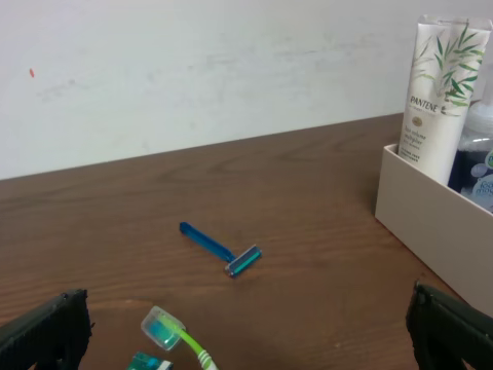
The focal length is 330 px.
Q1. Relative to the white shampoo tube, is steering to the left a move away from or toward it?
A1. Away from

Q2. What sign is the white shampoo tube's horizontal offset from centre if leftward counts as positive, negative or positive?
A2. Negative

